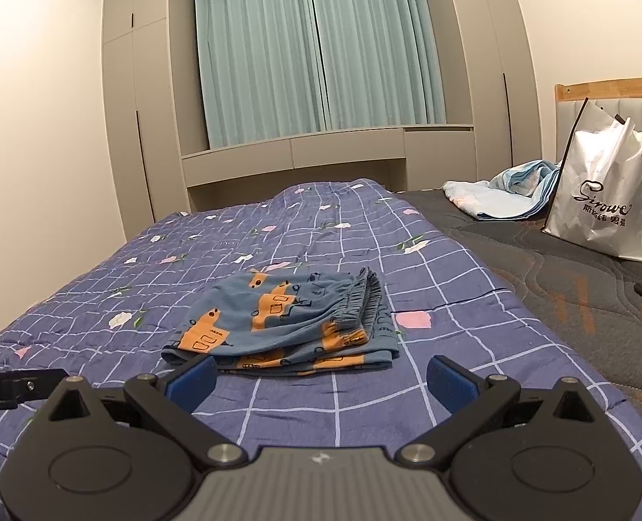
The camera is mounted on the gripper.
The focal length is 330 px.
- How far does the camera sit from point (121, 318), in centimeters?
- about 45.5 cm
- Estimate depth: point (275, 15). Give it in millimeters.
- about 1969 mm
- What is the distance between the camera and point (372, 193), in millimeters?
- about 1113 mm
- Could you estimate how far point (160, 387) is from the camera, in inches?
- about 3.4 in
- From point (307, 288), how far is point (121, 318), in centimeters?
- about 32.1 cm
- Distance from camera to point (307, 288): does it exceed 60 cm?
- no
